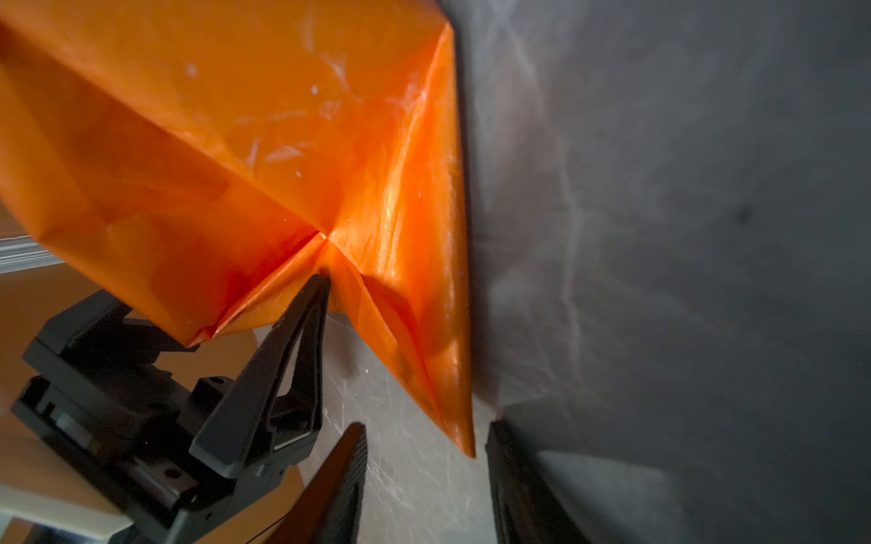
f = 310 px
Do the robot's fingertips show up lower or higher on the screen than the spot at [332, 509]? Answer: Higher.
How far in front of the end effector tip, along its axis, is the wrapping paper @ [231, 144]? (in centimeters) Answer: 1.9 cm.
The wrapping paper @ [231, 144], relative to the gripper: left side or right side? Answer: Left.
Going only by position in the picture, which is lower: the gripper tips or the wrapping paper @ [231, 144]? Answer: The gripper tips.
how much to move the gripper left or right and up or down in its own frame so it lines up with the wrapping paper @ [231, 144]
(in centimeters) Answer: Left 5.0 cm / up 7.9 cm.
